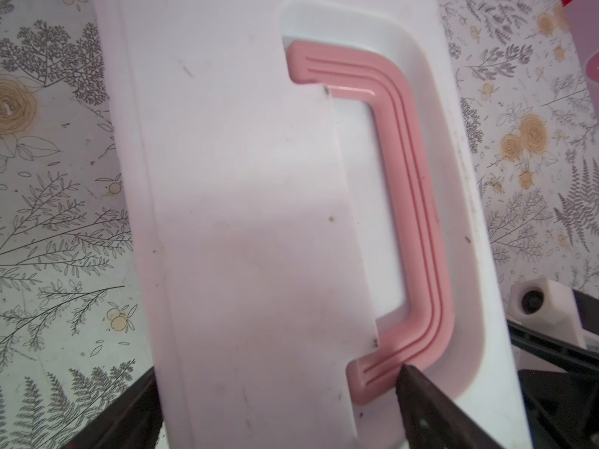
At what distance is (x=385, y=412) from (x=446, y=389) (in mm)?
28

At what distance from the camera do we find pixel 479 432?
0.209 ft

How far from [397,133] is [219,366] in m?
0.105

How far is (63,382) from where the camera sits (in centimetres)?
16.1

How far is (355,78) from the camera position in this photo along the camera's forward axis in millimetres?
104

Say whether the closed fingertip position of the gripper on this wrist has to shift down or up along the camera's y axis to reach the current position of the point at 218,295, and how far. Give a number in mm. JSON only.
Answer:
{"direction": "up", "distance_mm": 34}

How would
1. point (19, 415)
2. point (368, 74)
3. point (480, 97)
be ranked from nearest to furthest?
point (368, 74) → point (19, 415) → point (480, 97)

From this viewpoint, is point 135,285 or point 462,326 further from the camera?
point 135,285

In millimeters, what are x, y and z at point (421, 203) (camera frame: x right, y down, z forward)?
(50, -8, 107)

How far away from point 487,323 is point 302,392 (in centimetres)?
8.1

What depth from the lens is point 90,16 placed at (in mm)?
190

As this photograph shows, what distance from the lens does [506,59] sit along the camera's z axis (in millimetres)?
315

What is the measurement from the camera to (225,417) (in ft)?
0.234

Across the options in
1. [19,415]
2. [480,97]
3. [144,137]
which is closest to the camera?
[144,137]

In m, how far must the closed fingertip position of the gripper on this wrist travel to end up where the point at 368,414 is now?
0.034

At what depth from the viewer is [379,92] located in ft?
0.350

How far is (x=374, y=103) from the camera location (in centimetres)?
10.8

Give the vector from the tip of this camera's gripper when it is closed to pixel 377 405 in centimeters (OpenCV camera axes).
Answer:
(3.6, 1.1, 0.3)

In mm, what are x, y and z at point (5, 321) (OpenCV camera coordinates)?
(-199, 61, 156)

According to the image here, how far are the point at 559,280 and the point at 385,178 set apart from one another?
33.3 centimetres

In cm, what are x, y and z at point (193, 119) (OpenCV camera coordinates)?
(-3.3, -3.0, 7.7)

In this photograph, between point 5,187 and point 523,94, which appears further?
point 523,94

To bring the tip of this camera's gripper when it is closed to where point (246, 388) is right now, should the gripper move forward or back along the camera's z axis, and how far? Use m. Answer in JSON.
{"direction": "back", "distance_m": 0.018}

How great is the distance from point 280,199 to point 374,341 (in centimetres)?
5.9

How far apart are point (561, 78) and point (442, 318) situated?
1.339 ft

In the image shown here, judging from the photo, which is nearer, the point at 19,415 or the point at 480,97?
the point at 19,415

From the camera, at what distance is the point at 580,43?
39.3 centimetres
